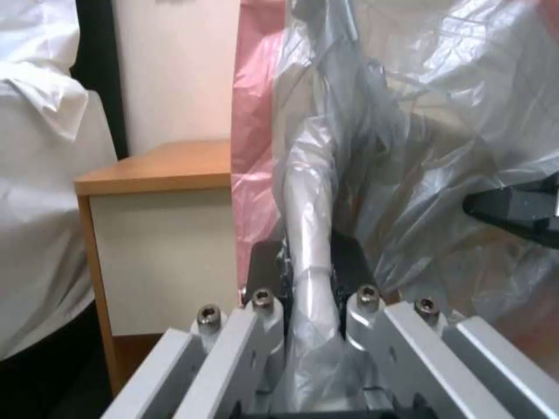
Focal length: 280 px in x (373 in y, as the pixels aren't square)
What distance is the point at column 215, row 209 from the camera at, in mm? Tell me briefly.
354 mm.
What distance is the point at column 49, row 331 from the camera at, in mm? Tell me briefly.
354 mm.
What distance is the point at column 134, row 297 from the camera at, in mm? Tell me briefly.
377 mm.
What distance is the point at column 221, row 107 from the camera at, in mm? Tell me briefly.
639 mm.
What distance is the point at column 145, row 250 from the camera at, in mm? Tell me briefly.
363 mm.
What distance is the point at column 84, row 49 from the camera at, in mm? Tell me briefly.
556 mm.
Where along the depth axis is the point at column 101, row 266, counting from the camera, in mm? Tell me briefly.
It's about 365 mm away.
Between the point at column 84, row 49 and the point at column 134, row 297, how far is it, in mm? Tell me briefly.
Approximately 424 mm.
